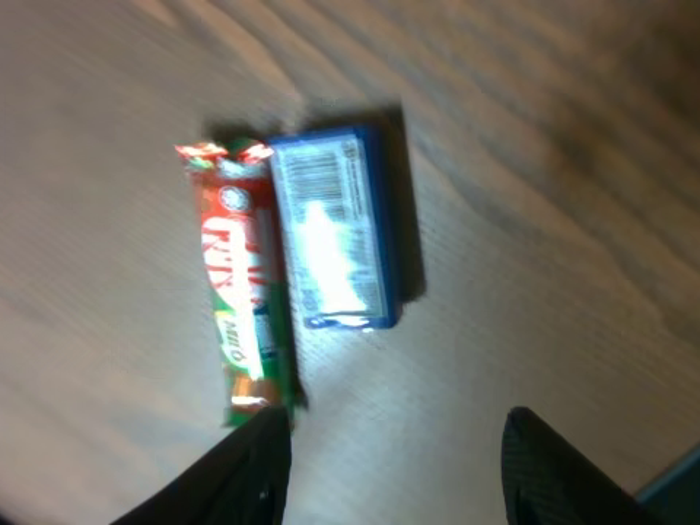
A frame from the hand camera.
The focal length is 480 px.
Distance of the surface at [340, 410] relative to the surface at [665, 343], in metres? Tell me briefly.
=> About 0.146 metres, straight-line.
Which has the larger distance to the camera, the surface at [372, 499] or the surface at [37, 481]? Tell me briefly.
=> My answer is the surface at [37, 481].
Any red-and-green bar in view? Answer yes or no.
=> yes
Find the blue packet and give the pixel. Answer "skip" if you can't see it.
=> [337, 226]
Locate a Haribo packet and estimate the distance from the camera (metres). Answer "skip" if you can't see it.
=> skip
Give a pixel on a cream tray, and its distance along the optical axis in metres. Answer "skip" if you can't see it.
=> skip
